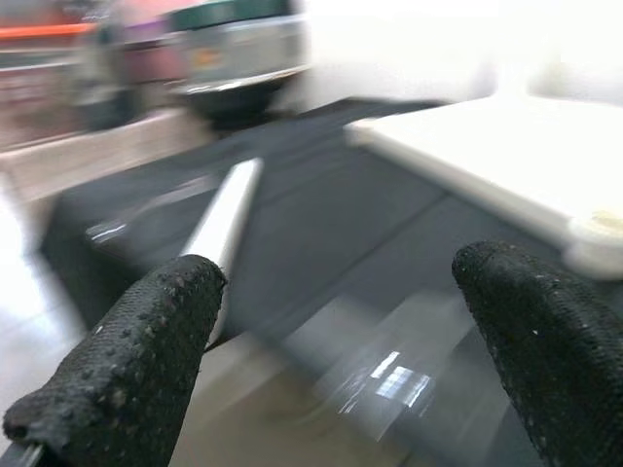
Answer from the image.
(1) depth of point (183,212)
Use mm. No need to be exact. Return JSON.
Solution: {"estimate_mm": 506}
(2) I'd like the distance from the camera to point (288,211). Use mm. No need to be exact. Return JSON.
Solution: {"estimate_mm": 486}
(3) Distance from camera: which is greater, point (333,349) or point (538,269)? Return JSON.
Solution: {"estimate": "point (333,349)"}
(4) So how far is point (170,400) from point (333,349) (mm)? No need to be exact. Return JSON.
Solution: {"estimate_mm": 224}
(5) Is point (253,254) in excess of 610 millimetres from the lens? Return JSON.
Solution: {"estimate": false}
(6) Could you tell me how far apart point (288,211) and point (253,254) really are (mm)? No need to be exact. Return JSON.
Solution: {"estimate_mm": 98}
